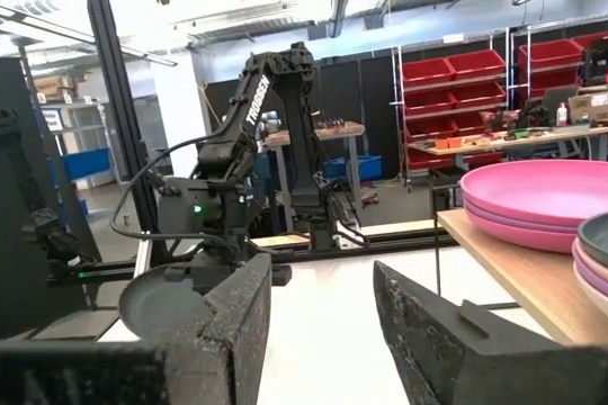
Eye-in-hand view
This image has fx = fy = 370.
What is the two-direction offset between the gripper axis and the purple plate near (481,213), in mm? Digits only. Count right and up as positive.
(+178, -73)
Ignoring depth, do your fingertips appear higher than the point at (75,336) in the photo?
yes
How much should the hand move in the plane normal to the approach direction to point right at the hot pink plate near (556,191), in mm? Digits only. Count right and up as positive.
(+302, -75)
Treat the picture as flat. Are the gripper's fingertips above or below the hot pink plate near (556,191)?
below
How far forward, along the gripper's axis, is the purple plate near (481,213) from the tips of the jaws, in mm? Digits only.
225
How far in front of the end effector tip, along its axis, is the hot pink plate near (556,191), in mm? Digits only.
296
